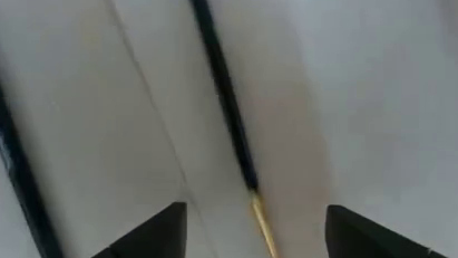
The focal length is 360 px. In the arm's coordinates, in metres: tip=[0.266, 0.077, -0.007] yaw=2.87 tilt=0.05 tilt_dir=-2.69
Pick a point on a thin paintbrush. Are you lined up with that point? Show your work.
Thin paintbrush: at (202, 19)
Where the gripper would land: (256, 209)
Error right in the picture ≈ -0.017 m
Error up in the picture ≈ 0.056 m
Picture right, in the arm's axes = (cos(yaw), sin(yaw)) = (cos(2.87), sin(2.87)) = (-0.963, 0.268)
Picture up, in the arm's axes = (-sin(yaw), cos(yaw)) = (-0.268, -0.963)
Move = error right × picture right + error up × picture up = -0.017 × (-0.963, 0.268) + 0.056 × (-0.268, -0.963) = (0.001, -0.058) m
New position = tip + move = (0.266, 0.077) + (0.001, -0.058) = (0.267, 0.019) m
Length of the move = √(0.001² + (-0.058)²) = 0.058 m
Lined up (within 0.02 m)? 0.058 ≥ 0.02, so no
